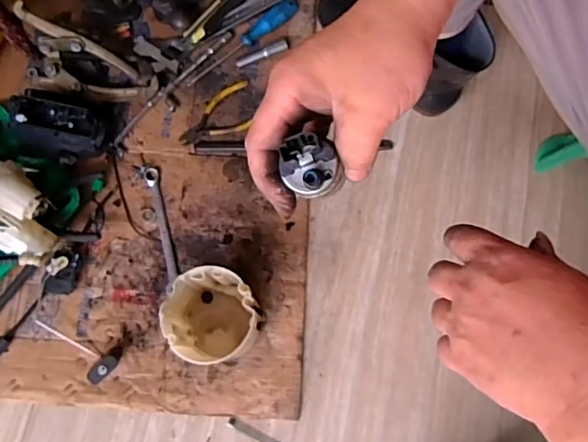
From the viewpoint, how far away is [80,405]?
67.2cm

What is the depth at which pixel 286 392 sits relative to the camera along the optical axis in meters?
0.671

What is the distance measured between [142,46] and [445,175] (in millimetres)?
471

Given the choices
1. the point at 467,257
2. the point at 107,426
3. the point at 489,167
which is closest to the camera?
the point at 467,257

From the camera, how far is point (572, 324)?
0.898 ft

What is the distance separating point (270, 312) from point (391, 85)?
1.553ft

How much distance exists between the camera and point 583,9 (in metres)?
0.345

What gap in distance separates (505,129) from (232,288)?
434 mm

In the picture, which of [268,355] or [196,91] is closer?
[268,355]

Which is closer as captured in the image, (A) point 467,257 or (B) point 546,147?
(A) point 467,257

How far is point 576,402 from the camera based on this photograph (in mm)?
260

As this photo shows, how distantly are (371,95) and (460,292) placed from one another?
13.5cm

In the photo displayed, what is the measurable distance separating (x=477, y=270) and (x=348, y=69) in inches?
5.56

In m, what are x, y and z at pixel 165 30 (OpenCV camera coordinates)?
(-0.196, -0.291, 0.781)

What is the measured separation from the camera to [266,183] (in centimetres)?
29.9

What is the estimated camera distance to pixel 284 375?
67.6 centimetres

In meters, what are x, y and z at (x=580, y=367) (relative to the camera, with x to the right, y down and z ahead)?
(0.132, 0.066, 0.263)

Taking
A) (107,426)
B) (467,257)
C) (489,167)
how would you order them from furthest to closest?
(489,167)
(107,426)
(467,257)

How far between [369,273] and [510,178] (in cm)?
23.6

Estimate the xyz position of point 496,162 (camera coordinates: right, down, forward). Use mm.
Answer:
(277, -83, 744)

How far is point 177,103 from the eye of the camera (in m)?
0.750

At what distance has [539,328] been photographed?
283 millimetres

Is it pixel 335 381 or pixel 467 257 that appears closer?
pixel 467 257
